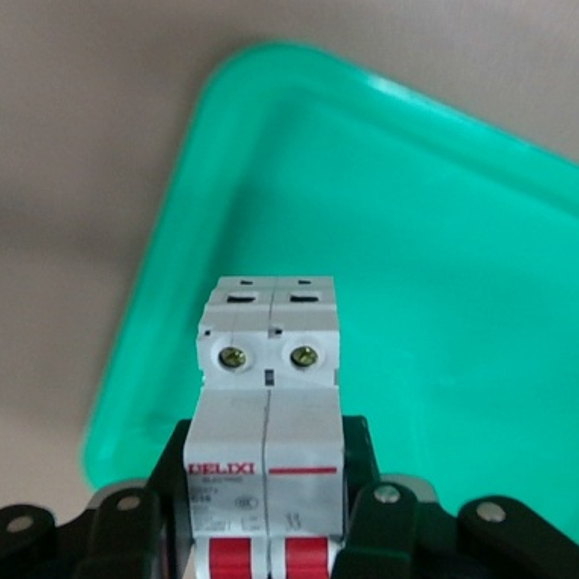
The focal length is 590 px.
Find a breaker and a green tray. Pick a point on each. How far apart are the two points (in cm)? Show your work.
Breaker: at (264, 444), depth ≈ 13.0 cm
Green tray: at (567, 346), depth ≈ 30.0 cm
Difference across the image ≈ 14.3 cm
Depth difference = 30.0 − 13.0 = 17.0 cm
Total distance = √(difference across the image² + depth difference²) = √(14.3² + 17.0²) = 22.2 cm
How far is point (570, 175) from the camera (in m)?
0.243
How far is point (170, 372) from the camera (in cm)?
30.8
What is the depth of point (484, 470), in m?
0.334
